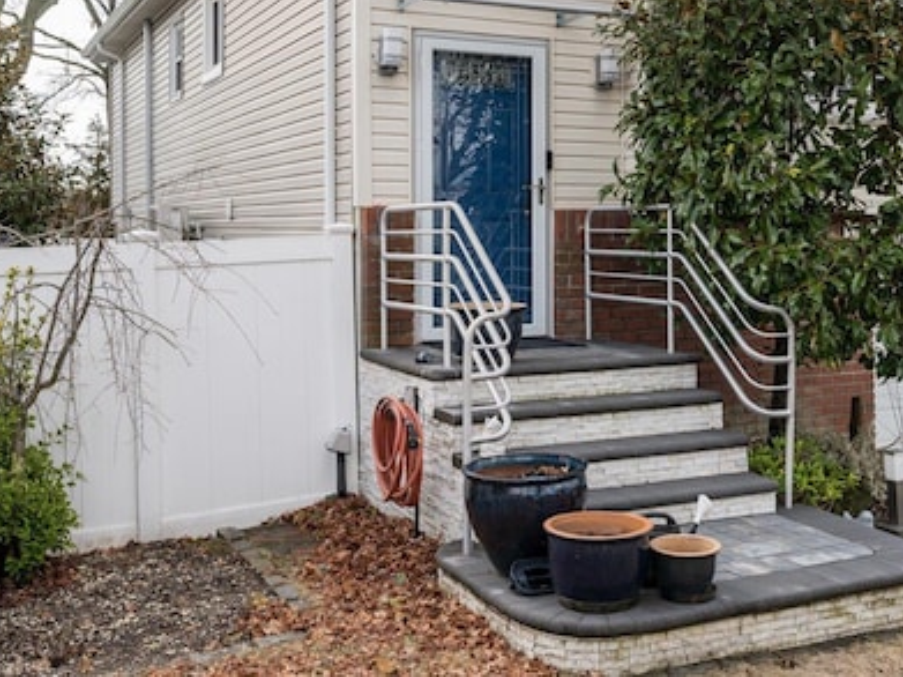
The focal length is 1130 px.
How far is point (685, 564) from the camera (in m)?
4.61
